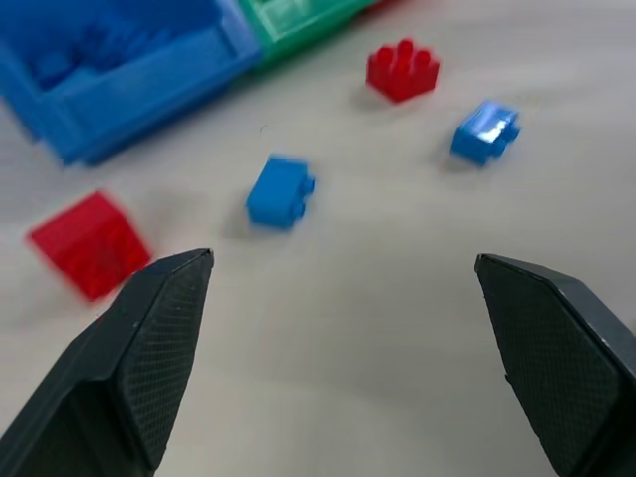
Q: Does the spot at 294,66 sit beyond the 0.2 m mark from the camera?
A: yes
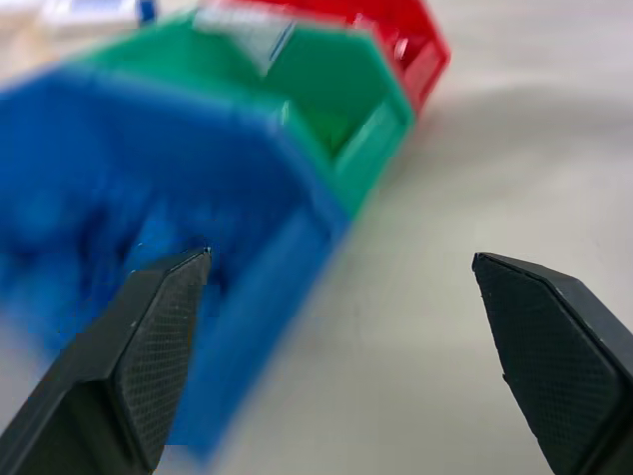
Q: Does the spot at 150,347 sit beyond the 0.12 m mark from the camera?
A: no
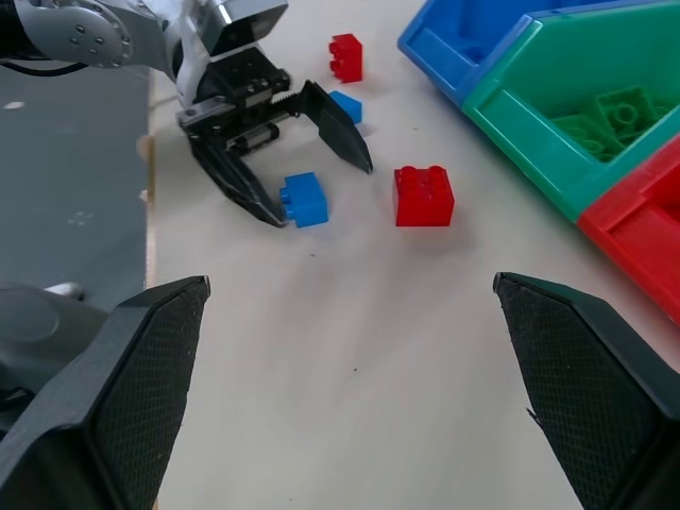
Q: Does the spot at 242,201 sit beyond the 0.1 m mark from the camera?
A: yes
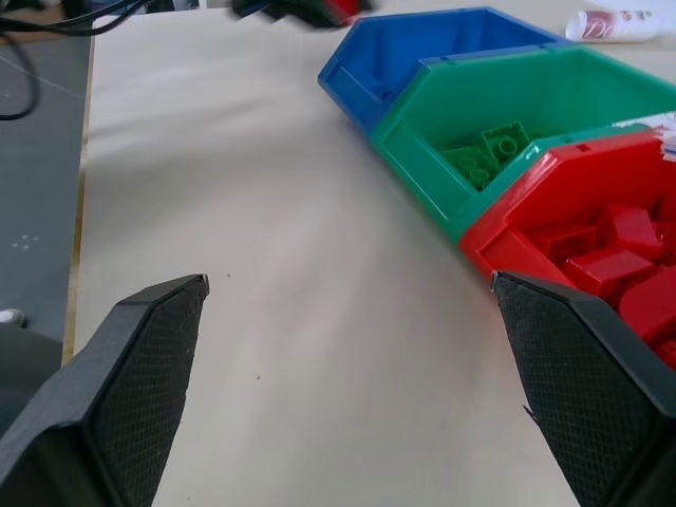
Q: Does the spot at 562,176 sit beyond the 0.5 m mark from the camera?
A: no
